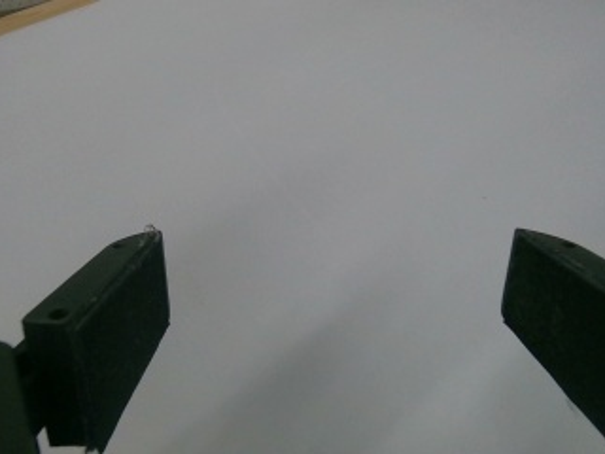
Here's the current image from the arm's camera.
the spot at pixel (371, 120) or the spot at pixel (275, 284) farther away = the spot at pixel (371, 120)
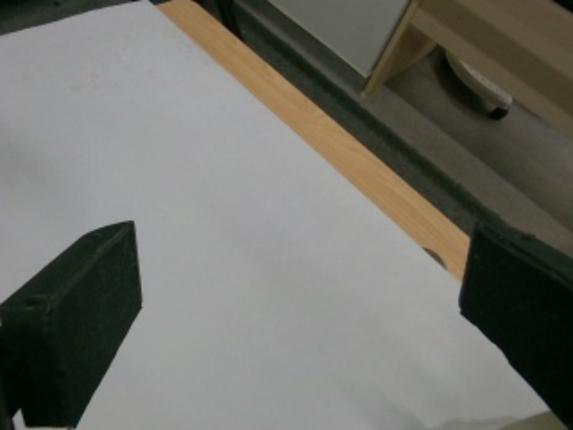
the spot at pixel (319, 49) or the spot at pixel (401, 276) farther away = the spot at pixel (319, 49)
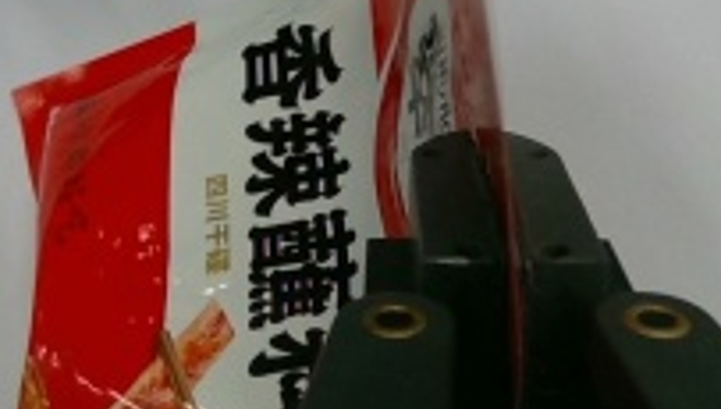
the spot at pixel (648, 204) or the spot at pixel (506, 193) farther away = the spot at pixel (648, 204)
